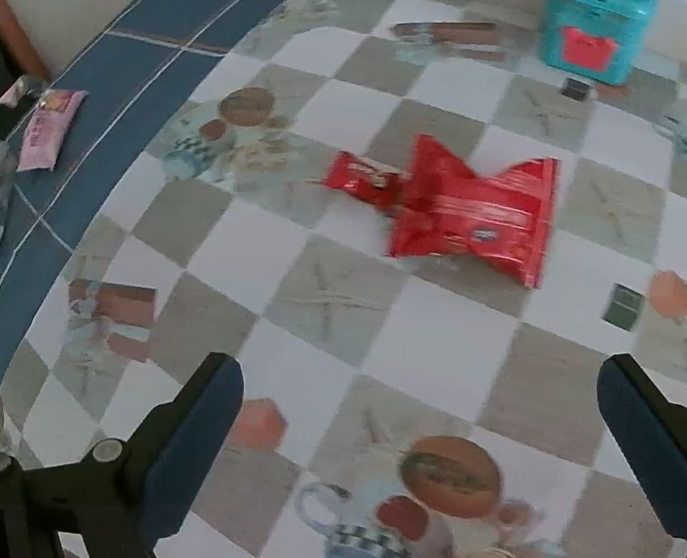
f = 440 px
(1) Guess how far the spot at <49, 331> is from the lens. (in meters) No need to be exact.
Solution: The spot at <49, 331> sits 0.28 m from the camera.
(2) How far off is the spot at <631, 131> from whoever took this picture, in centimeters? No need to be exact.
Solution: The spot at <631, 131> appears at a camera distance of 25 cm.
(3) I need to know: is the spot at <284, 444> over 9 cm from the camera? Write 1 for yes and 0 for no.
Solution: 1
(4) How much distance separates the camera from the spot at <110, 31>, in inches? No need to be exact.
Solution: From the viewpoint of this photo, the spot at <110, 31> is 18 in away.
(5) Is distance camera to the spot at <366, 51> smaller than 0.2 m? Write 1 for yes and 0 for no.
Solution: 0
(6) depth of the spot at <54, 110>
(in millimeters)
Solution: The spot at <54, 110> lies at roughly 353 mm from the camera.
